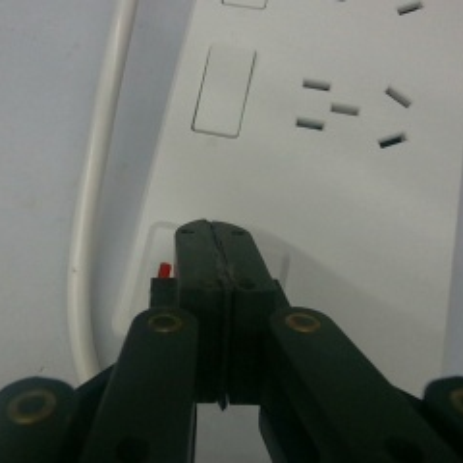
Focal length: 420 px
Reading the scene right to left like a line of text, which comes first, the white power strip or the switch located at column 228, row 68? the white power strip
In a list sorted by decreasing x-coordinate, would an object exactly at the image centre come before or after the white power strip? after
